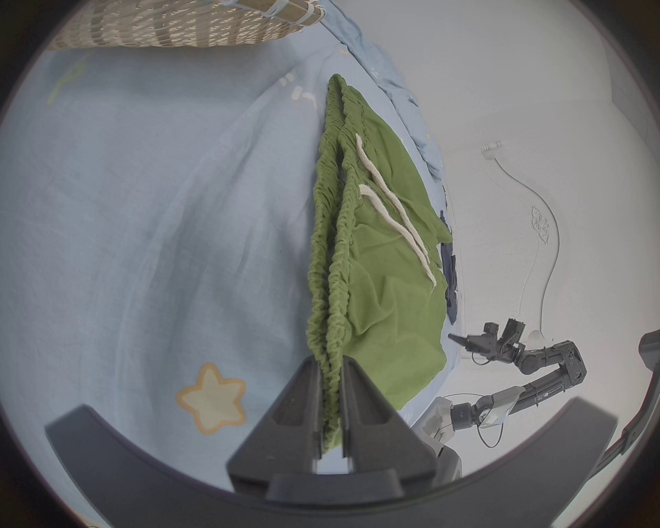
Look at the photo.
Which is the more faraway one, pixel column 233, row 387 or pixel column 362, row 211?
pixel column 362, row 211
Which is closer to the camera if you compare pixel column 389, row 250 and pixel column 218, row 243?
pixel column 218, row 243
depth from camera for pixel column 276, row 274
4.1 inches
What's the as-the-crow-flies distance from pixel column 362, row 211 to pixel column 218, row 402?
6.1 inches
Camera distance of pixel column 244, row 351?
3.3 inches
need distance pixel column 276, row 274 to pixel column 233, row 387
2.7 inches
